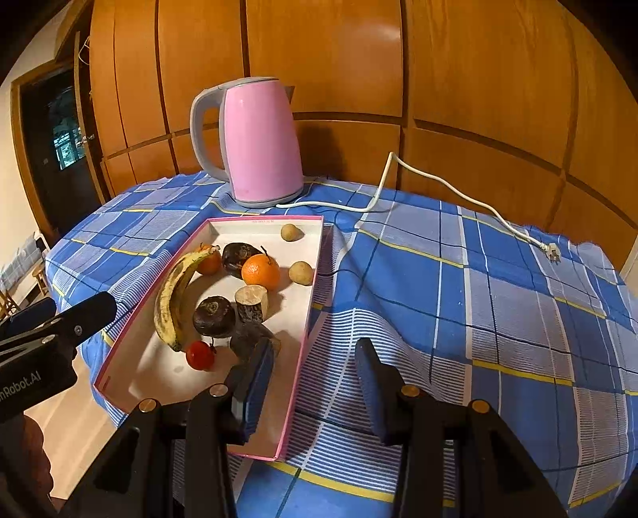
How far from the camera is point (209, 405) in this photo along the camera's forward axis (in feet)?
0.22

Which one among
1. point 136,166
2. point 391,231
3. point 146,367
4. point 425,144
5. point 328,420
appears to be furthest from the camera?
point 136,166

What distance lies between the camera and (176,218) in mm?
450

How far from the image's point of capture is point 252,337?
190 millimetres

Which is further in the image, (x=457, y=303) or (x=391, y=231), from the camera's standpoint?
(x=391, y=231)

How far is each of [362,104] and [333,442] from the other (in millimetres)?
557

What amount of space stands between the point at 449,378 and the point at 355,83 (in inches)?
21.09

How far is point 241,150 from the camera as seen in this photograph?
368mm

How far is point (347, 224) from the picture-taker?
1.210ft

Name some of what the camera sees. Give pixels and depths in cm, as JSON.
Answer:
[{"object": "red cherry tomato", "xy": [200, 355], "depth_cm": 18.6}, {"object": "spotted banana", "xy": [172, 303], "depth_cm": 22.8}, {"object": "pink-rimmed white tray", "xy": [160, 383], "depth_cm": 18.3}, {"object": "pink electric kettle", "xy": [259, 143], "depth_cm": 36.2}, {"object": "blue checked tablecloth", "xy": [479, 299], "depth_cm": 25.8}]

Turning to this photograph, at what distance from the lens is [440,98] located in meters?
0.34

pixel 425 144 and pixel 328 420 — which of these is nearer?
pixel 328 420

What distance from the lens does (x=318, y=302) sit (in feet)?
0.85

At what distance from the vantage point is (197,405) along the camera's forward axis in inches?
2.59

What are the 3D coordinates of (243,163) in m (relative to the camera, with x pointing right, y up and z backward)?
(-0.125, 0.201, -0.385)

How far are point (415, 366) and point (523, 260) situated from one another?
330mm

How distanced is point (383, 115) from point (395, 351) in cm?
46.4

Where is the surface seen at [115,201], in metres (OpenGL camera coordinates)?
(-0.737, 0.285, -0.656)
